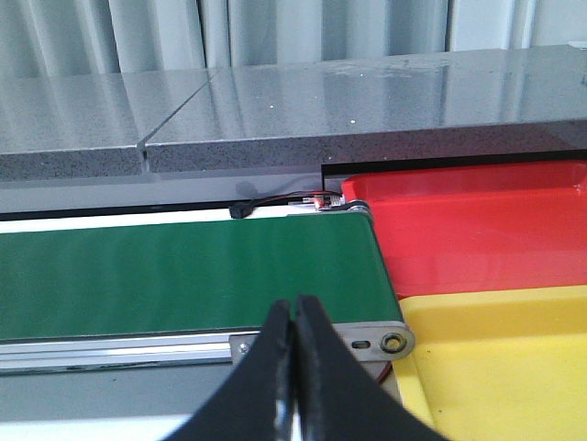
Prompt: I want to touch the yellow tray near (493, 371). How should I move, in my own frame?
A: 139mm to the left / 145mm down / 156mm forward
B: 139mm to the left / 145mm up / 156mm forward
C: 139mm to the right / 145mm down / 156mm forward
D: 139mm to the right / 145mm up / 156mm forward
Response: C

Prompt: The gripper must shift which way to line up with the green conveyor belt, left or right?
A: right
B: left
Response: B

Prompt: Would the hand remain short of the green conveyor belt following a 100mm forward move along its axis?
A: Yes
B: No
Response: A

